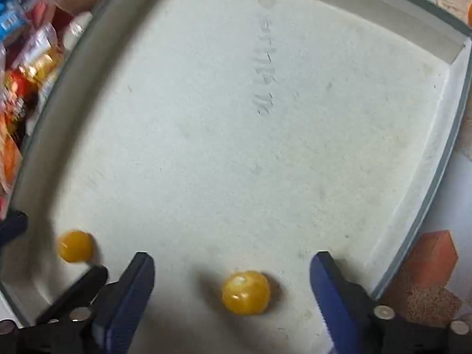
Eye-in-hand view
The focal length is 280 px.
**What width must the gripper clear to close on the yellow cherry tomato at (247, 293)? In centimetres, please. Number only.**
2.2

